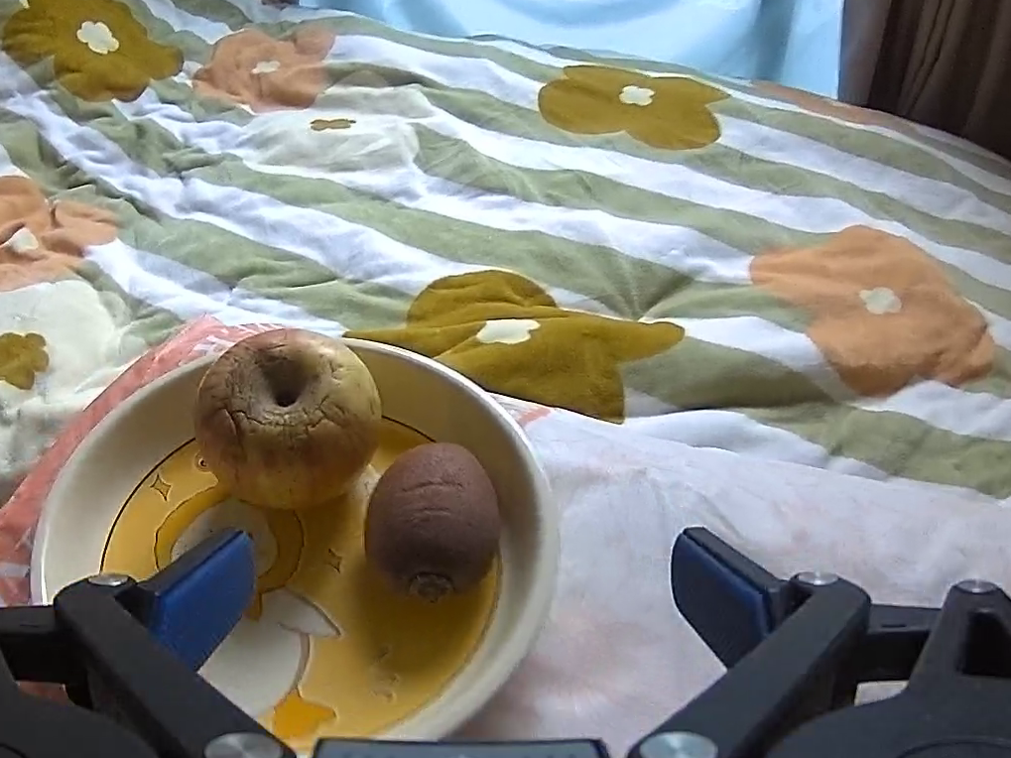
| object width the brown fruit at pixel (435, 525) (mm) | 47 |
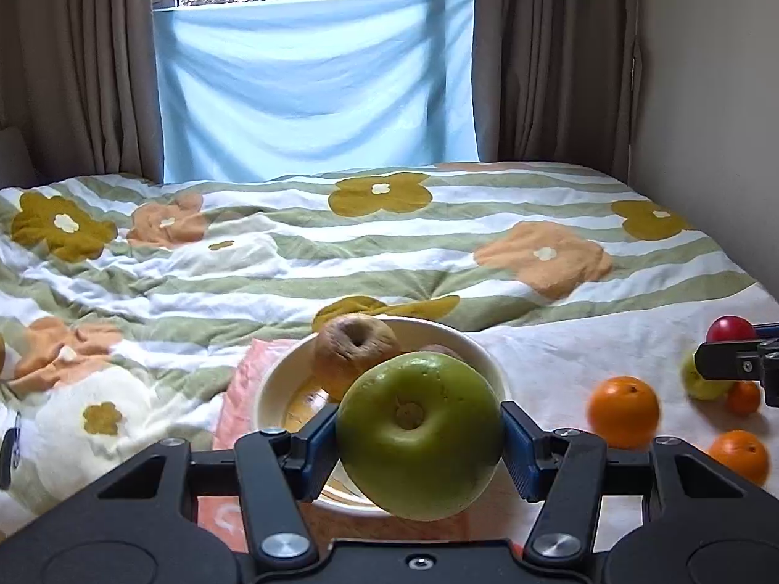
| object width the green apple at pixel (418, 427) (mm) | 47 |
